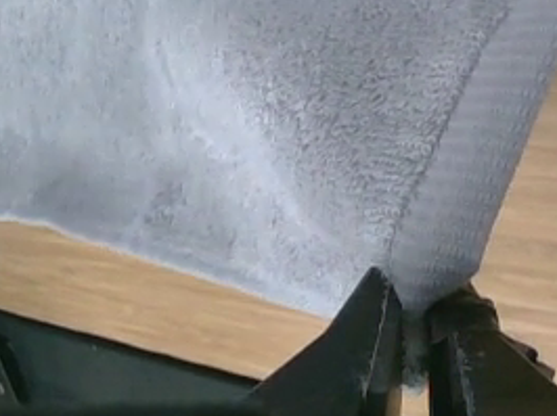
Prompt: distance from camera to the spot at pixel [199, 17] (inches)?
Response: approx. 9.8 inches

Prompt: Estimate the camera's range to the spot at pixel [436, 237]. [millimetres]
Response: approx. 134 millimetres

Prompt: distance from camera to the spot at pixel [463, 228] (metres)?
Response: approx. 0.134 metres

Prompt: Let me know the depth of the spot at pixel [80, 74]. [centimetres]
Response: approx. 30.6 centimetres

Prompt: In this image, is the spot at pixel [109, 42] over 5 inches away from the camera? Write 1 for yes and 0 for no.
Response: 1

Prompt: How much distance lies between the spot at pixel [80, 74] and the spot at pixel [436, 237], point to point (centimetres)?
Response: approx. 20.4 centimetres

